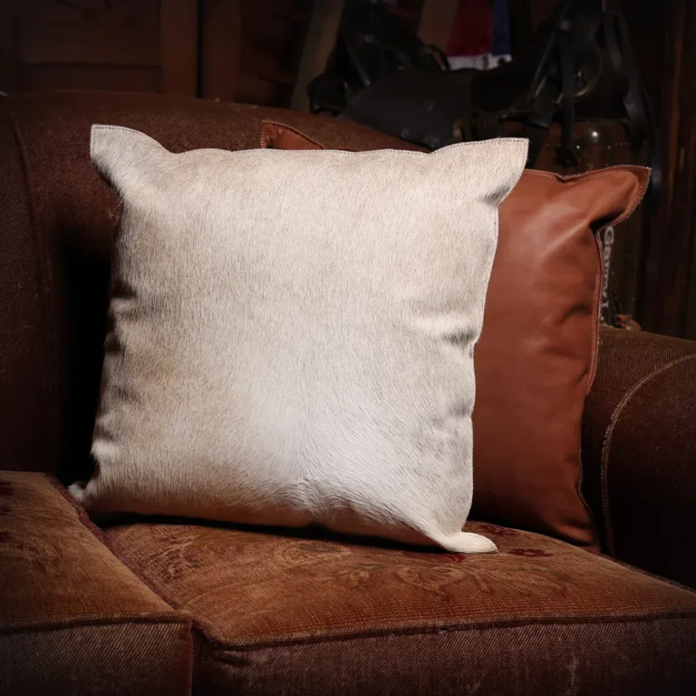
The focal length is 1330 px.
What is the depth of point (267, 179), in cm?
145.3
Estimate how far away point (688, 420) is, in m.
1.49
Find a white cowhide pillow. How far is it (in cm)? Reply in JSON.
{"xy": [298, 333], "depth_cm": 139.5}
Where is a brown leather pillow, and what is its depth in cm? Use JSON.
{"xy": [536, 343], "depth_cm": 153.5}
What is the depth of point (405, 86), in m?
2.26
